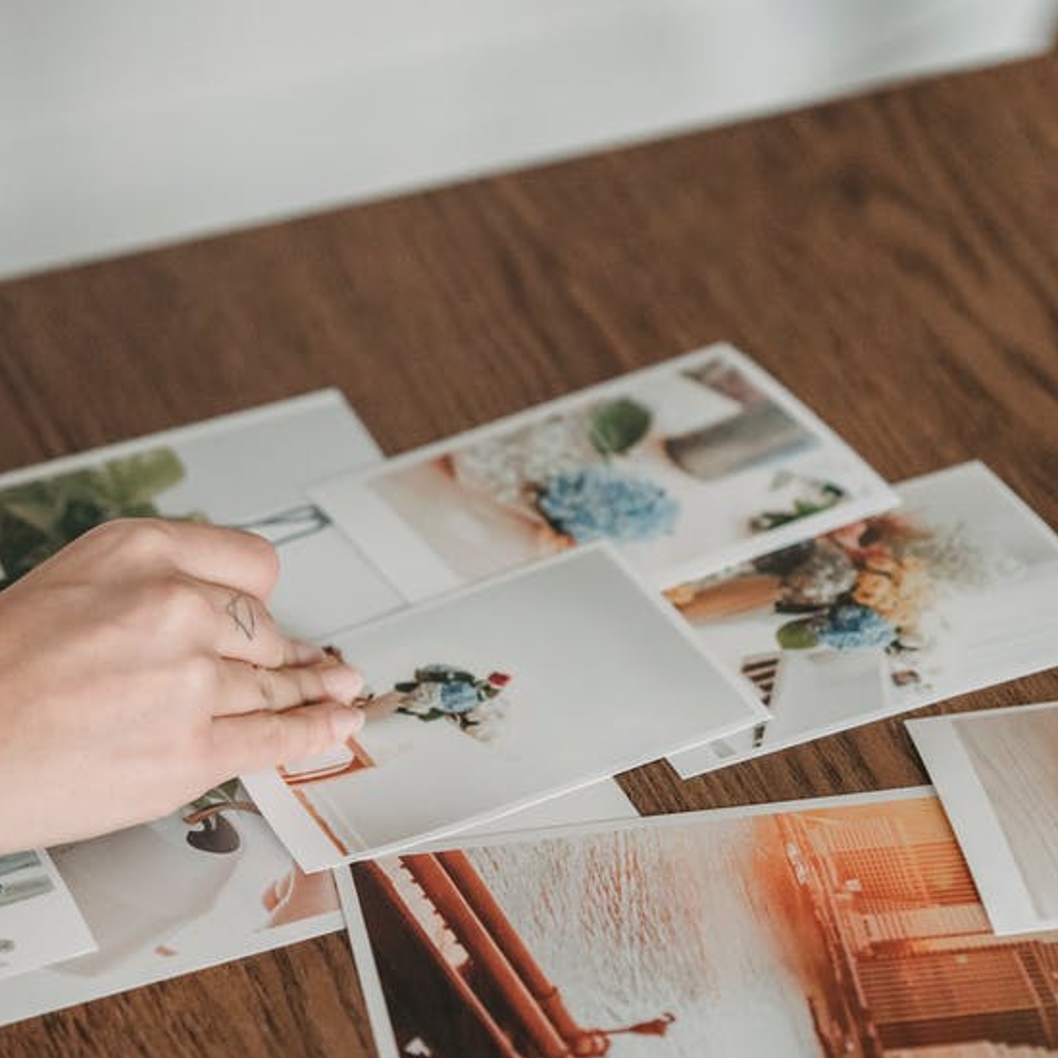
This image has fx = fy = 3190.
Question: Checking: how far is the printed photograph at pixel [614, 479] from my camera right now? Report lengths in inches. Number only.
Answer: 37.2

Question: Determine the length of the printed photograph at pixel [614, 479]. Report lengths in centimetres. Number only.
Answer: 15.8

